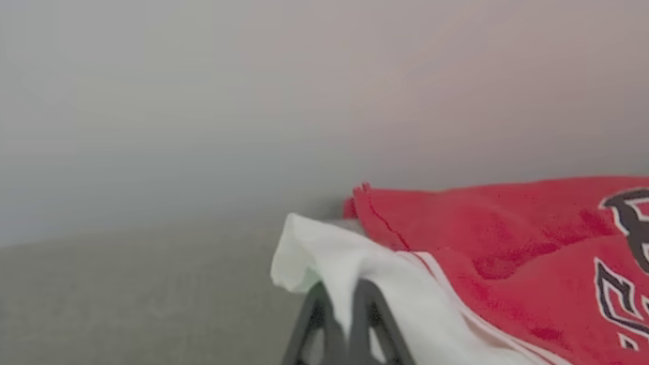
Input: At which pixel can you see a pale wall, and how far away, in cm?
Output: column 93, row 5, 34.5 centimeters
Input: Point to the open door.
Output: I'd need a view that shows the open door, and this one doesn't.
